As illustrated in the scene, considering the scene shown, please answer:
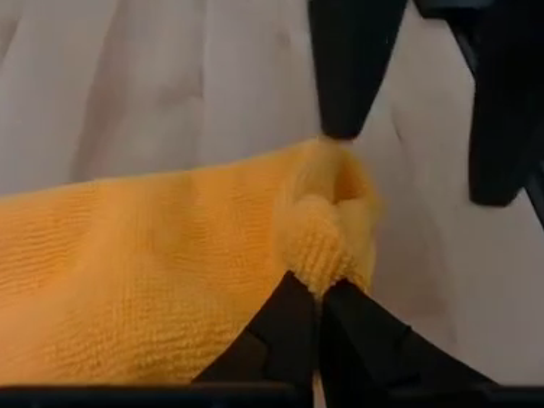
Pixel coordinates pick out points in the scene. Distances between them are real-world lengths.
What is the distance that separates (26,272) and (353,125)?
11.1 centimetres

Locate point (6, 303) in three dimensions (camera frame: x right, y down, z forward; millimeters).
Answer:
(-80, 30, 140)

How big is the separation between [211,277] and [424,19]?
0.744 feet

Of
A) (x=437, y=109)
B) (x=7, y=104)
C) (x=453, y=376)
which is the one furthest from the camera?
(x=437, y=109)

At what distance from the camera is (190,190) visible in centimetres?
16.8

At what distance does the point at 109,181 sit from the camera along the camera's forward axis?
16.9 centimetres

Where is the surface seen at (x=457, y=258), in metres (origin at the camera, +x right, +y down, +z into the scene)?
(0.075, 0.022, 0.187)

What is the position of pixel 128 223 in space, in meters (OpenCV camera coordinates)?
(-0.047, 0.006, 0.153)

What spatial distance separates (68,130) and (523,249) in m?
0.20

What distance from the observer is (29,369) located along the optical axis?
4.57 inches

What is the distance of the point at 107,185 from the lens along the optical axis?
0.546 ft

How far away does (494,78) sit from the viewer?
0.430ft

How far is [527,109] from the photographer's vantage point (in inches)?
4.59

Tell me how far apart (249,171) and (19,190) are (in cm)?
8.7

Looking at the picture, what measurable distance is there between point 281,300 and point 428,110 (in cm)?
18.3

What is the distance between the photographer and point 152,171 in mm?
190

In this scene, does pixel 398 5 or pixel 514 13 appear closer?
pixel 398 5

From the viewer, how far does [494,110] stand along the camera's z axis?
0.13 meters

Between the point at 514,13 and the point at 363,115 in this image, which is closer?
the point at 363,115

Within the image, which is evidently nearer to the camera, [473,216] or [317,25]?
[317,25]

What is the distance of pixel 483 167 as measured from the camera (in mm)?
122

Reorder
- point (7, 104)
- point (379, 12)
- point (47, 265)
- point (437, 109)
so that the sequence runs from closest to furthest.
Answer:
1. point (379, 12)
2. point (47, 265)
3. point (7, 104)
4. point (437, 109)

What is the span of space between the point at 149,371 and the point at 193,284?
0.03m
